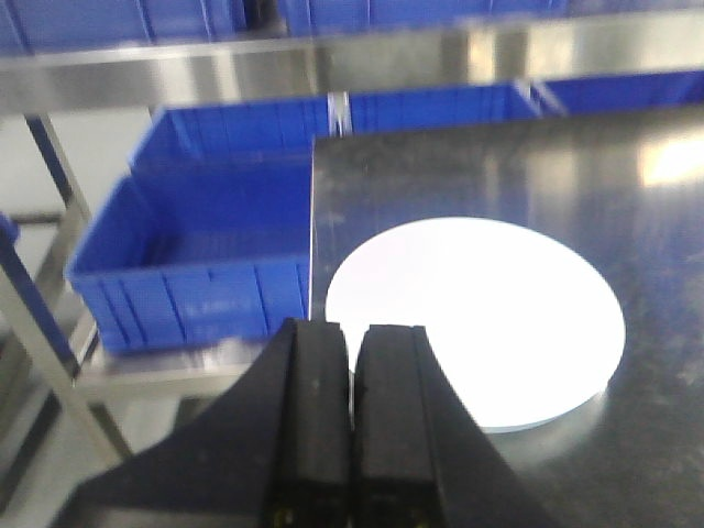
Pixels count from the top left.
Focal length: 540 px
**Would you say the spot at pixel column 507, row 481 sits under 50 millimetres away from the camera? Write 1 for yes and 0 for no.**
0

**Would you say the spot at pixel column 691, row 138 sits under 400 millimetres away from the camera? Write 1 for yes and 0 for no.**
0

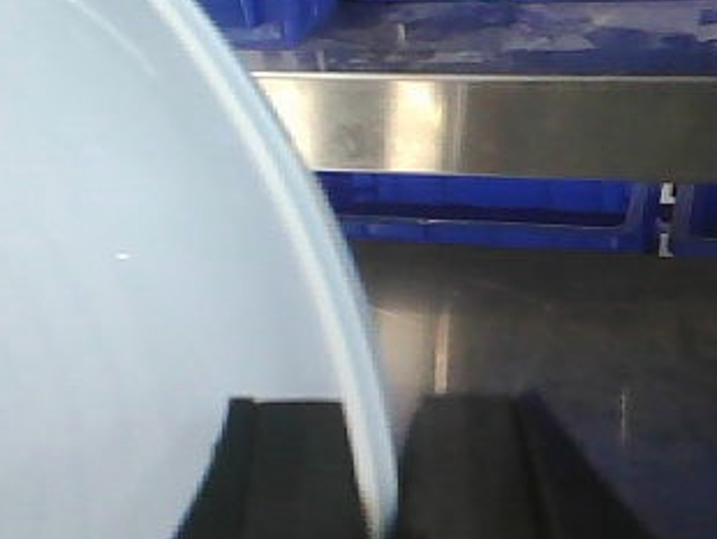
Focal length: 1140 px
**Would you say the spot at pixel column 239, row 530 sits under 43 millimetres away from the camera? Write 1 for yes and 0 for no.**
0

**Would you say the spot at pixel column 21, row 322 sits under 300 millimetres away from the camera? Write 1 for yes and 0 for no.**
1

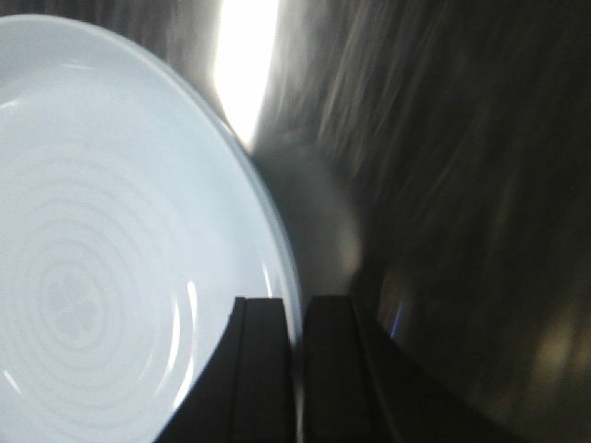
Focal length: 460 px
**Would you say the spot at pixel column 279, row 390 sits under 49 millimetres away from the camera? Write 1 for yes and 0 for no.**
0

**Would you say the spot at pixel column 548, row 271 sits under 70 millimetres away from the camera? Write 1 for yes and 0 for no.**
0

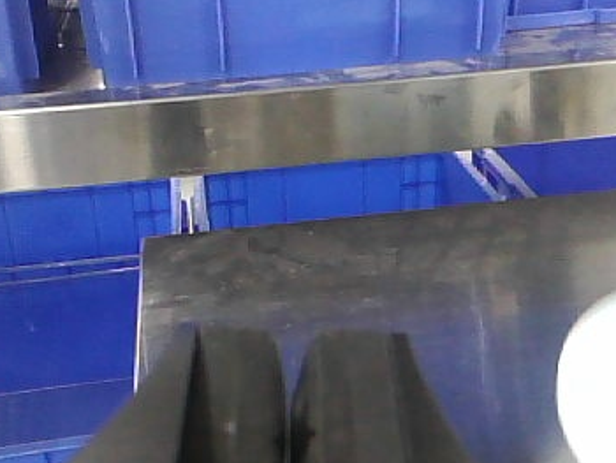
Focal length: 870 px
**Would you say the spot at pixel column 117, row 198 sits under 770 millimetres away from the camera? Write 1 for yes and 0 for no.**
0

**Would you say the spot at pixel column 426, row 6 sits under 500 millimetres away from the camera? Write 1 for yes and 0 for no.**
0

